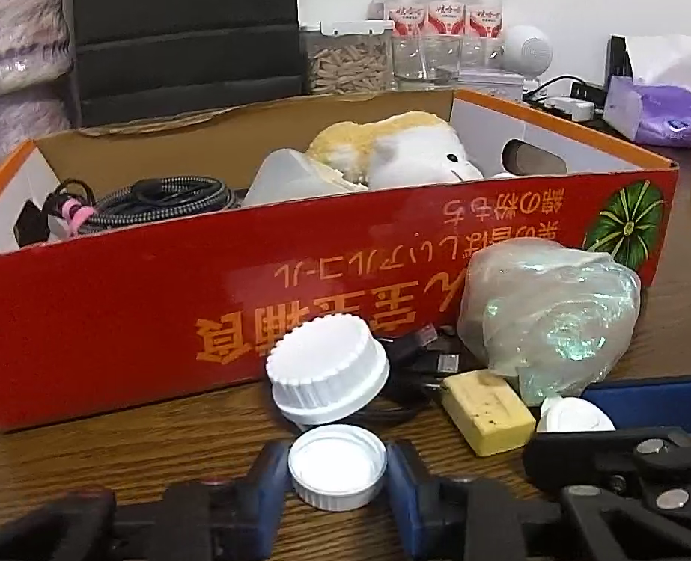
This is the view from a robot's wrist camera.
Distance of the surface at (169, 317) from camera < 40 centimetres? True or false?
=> True.
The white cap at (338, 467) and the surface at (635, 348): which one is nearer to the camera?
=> The white cap at (338, 467).
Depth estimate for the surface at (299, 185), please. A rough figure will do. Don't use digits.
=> Twenty-two centimetres.
